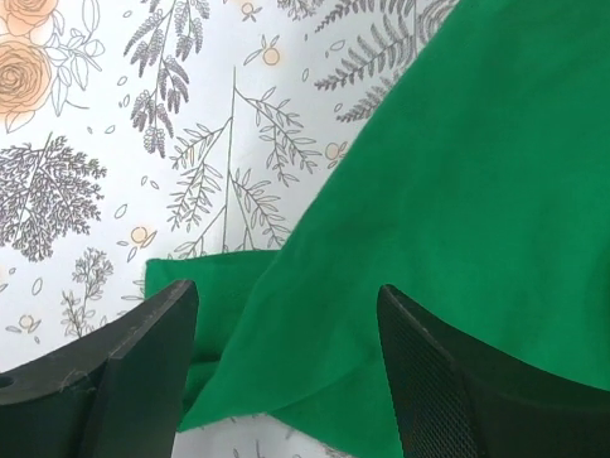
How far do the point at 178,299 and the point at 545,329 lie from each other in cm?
17.6

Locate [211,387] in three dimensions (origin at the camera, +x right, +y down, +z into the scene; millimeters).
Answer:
(-40, 68, 209)

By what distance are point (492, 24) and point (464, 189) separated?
0.254 ft

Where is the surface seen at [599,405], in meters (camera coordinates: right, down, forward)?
(0.037, 0.022, 0.062)

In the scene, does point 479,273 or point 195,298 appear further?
point 479,273

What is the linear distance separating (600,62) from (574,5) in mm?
30

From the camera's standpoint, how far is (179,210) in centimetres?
23.1

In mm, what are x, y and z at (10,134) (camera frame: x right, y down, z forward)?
(-141, -45, 230)

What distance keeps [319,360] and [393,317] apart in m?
0.103

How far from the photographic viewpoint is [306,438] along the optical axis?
0.731 ft

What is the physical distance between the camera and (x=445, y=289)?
228 mm

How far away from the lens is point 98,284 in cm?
22.4

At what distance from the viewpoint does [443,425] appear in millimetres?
86

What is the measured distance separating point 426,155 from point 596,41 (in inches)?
4.01

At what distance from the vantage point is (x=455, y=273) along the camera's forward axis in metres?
0.229

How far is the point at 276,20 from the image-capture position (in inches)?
9.67

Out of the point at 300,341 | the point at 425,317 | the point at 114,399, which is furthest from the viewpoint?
the point at 300,341

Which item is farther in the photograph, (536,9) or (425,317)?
(536,9)

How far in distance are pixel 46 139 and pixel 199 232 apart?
0.284 ft

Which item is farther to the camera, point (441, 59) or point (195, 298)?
point (441, 59)

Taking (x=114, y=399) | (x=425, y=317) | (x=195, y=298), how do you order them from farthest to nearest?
1. (x=195, y=298)
2. (x=425, y=317)
3. (x=114, y=399)

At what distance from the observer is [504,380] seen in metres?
0.077

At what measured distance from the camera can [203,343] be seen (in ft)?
0.714
